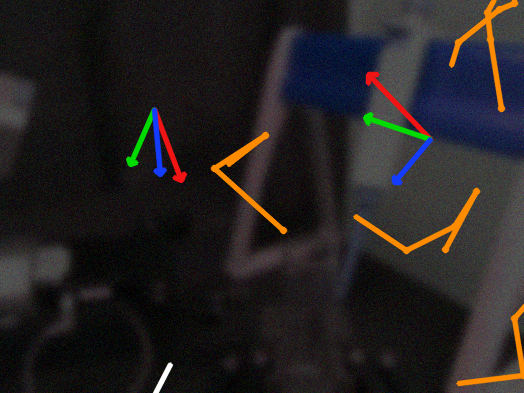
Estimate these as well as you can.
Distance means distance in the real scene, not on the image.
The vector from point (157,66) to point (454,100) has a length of 535 mm.
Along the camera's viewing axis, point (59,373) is 373 mm out.
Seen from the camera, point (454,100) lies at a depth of 295 mm.
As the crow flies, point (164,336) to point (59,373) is 93 mm.
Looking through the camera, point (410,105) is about 322 mm away.
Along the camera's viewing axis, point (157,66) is 709 mm out.
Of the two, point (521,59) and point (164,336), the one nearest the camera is point (521,59).
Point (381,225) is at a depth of 925 mm.
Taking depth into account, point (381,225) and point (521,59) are 688 mm apart.
